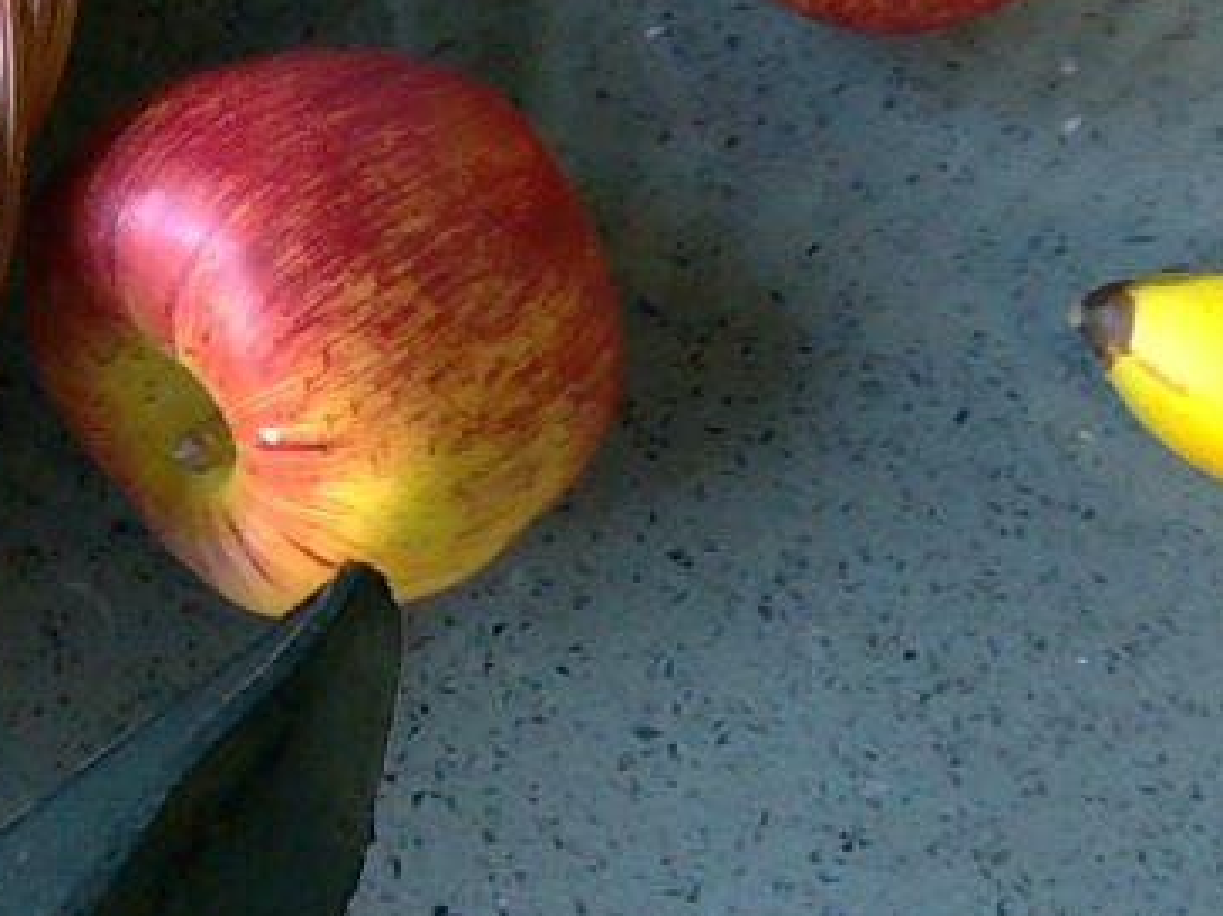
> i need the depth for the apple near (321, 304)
About 14.5 cm.
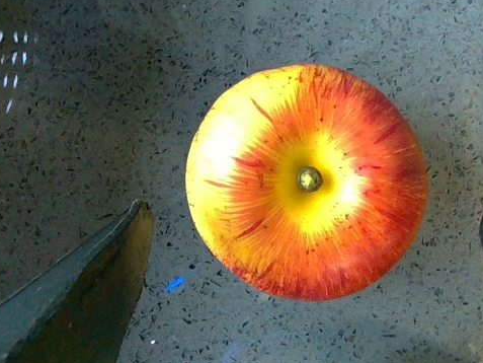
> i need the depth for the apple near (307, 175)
About 10.9 cm.
